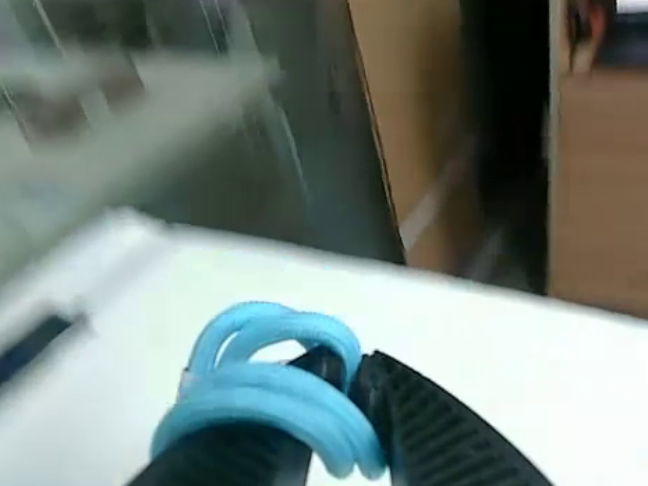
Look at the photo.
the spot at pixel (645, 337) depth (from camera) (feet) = 1.5
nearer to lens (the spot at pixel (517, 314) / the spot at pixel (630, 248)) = spot at pixel (517, 314)
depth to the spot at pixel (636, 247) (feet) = 4.2
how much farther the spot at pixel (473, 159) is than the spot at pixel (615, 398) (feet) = 4.0
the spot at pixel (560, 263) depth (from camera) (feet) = 4.6
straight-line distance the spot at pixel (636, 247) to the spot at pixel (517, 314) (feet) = 3.0
